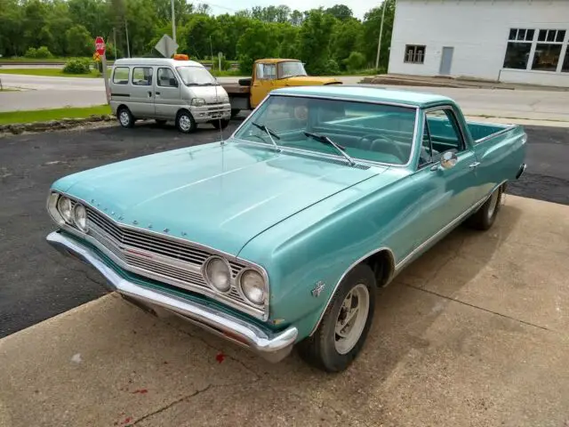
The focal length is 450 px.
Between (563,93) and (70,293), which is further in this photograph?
(563,93)

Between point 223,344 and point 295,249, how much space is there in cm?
122

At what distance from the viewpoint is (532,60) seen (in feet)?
101

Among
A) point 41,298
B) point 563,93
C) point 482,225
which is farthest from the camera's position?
point 563,93

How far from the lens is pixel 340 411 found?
8.14ft

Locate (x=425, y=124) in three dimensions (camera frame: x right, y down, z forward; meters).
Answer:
(1.11, -0.71, 3.56)

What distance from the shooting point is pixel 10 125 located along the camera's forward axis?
36.9 ft

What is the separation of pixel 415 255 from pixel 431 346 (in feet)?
2.15

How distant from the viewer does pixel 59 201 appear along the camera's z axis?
3109 mm

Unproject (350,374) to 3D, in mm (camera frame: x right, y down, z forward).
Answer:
(411, 995, 2797)

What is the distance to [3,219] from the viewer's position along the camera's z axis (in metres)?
5.27

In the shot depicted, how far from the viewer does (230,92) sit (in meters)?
14.8

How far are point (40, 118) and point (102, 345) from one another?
1180 cm

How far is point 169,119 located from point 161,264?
10.8 metres

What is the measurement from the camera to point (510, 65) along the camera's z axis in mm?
31484

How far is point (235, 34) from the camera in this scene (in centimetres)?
7369

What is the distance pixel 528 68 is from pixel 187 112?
91.1ft

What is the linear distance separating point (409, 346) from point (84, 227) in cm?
232

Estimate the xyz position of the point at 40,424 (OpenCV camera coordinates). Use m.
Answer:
(-1.27, 1.10, 2.35)

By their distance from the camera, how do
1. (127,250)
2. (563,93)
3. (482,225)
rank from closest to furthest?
(127,250) < (482,225) < (563,93)

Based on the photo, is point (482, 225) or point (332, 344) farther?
point (482, 225)

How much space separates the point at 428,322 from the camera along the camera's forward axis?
338cm

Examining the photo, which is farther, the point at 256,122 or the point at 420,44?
the point at 420,44
